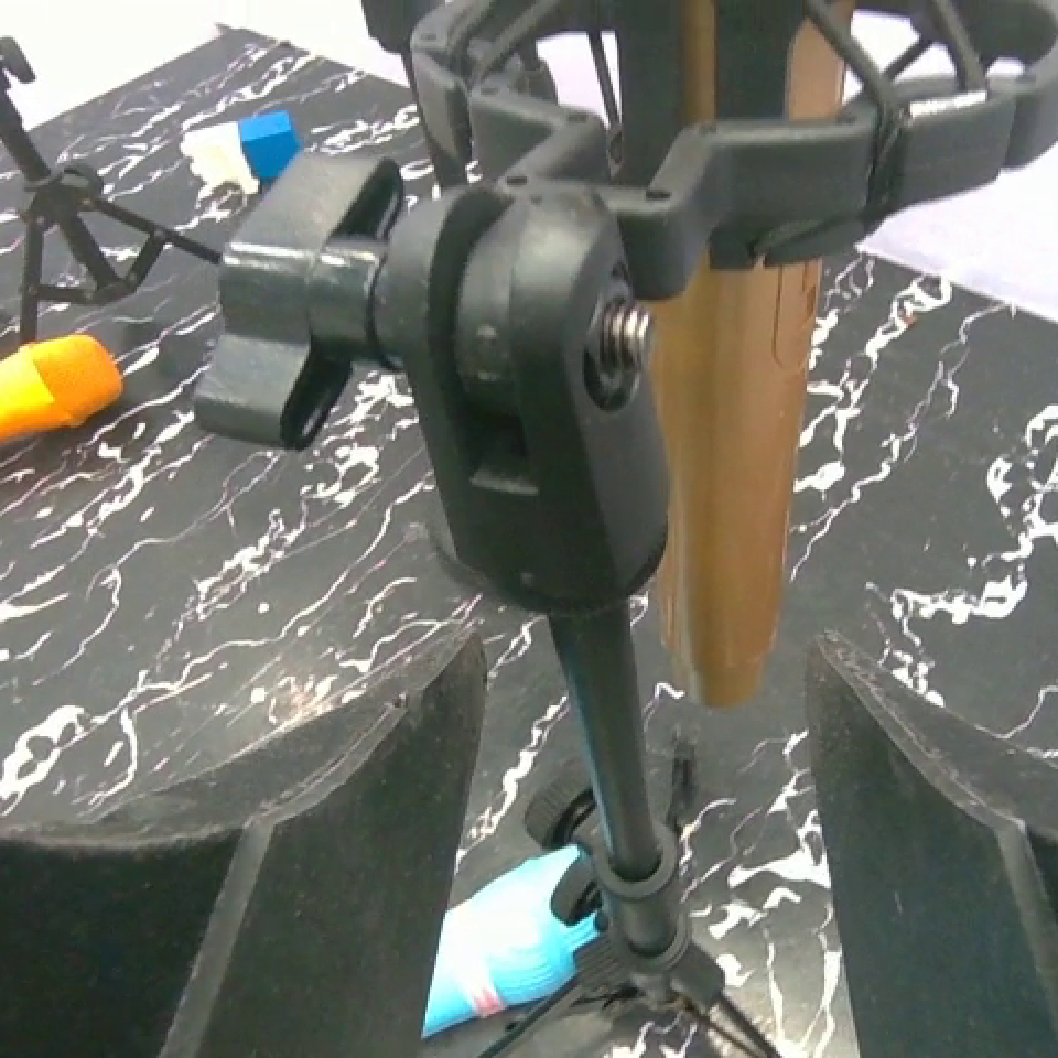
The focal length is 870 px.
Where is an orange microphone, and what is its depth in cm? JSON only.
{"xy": [54, 384], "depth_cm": 47.5}
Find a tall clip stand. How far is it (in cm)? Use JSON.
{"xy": [67, 192], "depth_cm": 49.8}
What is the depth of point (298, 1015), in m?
0.070
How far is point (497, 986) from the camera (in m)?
0.285
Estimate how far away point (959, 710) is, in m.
0.374
